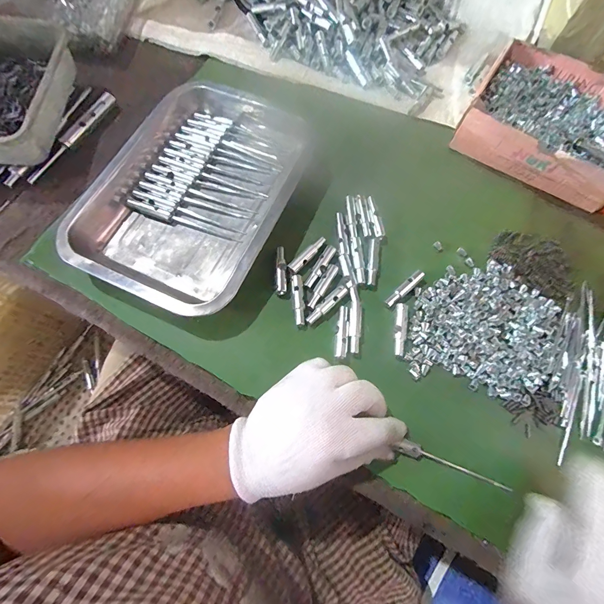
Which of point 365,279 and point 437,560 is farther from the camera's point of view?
point 437,560

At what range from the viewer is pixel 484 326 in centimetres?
32.2

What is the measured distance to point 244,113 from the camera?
1.318ft

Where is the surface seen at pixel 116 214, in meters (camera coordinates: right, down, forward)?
(-0.197, -0.093, 0.355)

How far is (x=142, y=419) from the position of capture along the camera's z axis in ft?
1.35

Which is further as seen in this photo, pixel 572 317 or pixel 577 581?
pixel 572 317

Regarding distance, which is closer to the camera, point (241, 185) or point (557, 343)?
point (557, 343)

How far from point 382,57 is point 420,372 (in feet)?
1.30

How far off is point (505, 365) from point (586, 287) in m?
0.12

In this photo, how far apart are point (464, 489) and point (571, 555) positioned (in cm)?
13.4

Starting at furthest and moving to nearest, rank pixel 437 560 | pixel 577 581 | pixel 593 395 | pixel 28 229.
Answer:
1. pixel 437 560
2. pixel 28 229
3. pixel 593 395
4. pixel 577 581

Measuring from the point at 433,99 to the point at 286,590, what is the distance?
57.9cm

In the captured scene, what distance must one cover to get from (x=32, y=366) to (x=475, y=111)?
1.05 m

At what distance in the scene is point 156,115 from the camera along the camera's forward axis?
377mm

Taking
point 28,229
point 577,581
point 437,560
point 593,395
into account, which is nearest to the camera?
point 577,581

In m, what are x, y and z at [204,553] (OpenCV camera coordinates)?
(-0.073, 0.188, 0.251)

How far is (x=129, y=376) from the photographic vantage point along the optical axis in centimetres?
43.7

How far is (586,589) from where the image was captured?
199 mm

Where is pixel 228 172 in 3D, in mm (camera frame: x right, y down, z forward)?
(-85, -148, 383)

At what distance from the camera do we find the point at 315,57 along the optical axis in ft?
1.43

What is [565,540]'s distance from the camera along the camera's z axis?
216 mm

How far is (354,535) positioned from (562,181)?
44.8cm

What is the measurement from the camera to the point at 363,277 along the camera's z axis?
33.7 centimetres
